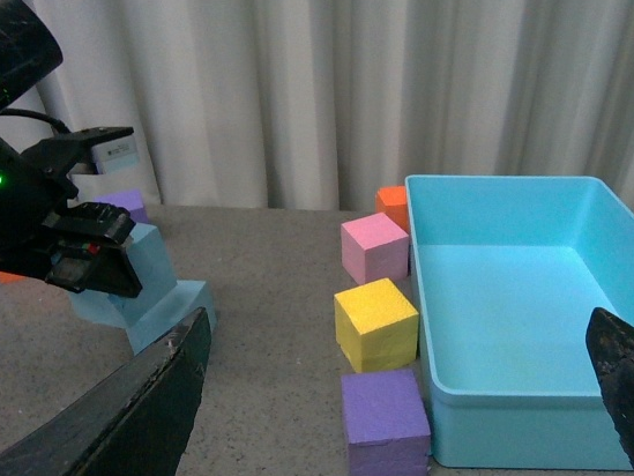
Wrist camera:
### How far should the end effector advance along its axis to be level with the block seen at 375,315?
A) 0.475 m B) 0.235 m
B) 0.235 m

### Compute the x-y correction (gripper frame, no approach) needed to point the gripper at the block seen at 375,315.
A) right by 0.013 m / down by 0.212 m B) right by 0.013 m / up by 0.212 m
A) right by 0.013 m / down by 0.212 m

